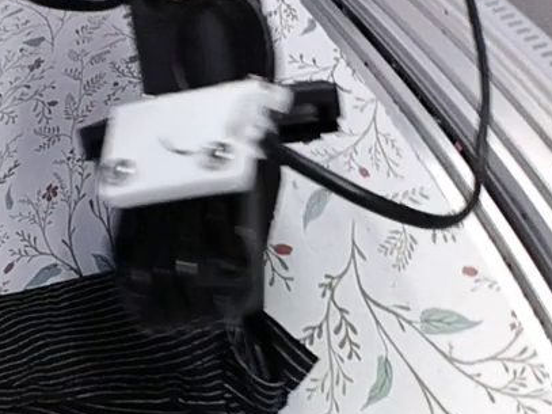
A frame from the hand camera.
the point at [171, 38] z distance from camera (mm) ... 159
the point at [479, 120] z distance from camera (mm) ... 288
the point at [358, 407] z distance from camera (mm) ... 205
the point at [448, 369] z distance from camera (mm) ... 208
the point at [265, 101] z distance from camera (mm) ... 130
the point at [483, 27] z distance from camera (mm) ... 341
